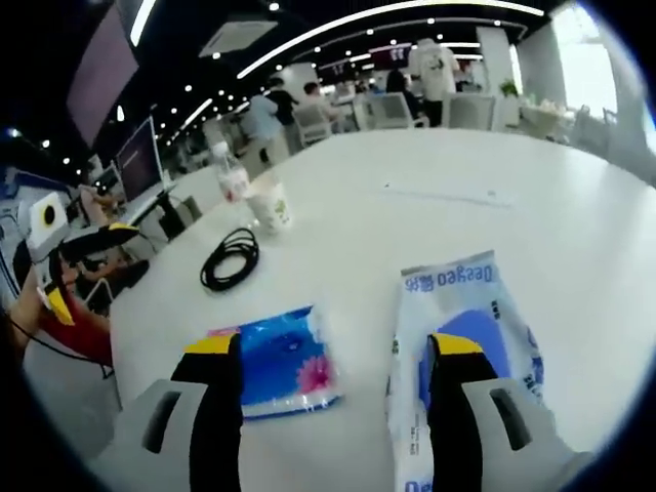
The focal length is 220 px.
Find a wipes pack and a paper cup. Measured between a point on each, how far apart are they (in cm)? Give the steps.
Wipes pack: at (458, 297), depth ≈ 16.7 cm
Paper cup: at (264, 197), depth ≈ 31.7 cm
Offset across the image ≈ 24.7 cm
Depth offset = 31.7 − 16.7 = 15.0 cm
Straight-line distance = √(offset across the image² + depth offset²) = √(24.7² + 15.0²) = 28.9 cm
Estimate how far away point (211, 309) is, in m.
0.253
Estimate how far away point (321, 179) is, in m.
0.512
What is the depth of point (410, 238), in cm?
26.3
